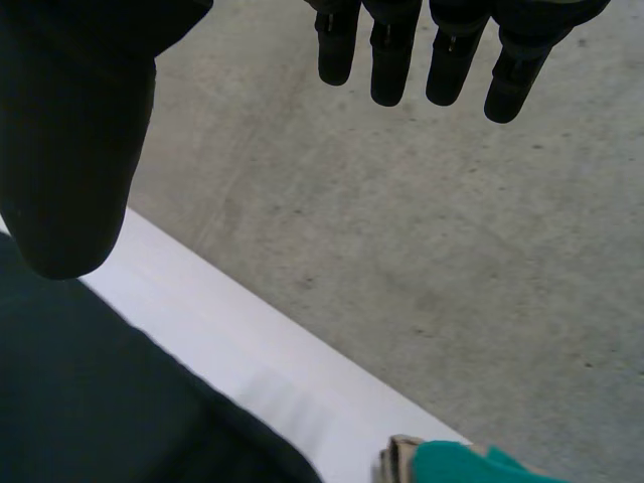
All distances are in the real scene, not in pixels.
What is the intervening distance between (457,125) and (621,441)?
0.546 meters

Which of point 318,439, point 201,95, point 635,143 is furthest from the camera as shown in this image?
point 201,95

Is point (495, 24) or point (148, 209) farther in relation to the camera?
point (148, 209)

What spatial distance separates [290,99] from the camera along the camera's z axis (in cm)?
66.3

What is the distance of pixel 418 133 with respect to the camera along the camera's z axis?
0.621m

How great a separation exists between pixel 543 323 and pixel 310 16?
24.11 inches

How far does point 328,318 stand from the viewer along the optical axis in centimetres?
68.5

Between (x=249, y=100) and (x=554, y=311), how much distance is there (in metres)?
0.600

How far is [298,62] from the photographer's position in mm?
654

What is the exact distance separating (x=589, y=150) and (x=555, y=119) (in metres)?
0.065

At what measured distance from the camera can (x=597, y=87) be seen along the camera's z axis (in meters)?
0.558

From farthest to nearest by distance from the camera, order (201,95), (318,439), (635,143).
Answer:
(201,95), (635,143), (318,439)

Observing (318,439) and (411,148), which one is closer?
(318,439)

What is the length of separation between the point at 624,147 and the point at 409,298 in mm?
378

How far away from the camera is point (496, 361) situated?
630 mm

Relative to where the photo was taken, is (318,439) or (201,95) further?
(201,95)

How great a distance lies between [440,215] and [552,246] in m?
0.171

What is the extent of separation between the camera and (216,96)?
2.271 feet

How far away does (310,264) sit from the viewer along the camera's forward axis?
0.683 m

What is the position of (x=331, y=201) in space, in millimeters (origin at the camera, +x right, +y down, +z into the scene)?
(22, -61, 664)

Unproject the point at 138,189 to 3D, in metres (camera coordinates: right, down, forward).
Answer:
(-0.341, -0.092, 0.748)

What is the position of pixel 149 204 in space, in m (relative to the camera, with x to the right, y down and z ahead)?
(-0.318, -0.063, 0.745)

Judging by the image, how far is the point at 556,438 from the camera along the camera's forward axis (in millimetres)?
623
